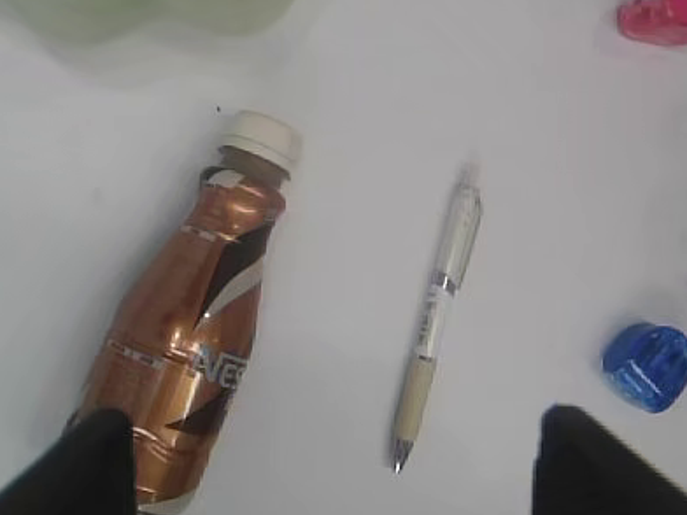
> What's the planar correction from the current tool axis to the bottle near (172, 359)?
Left 0.059 m, down 0.086 m
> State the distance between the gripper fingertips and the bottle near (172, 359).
Around 0.214 m
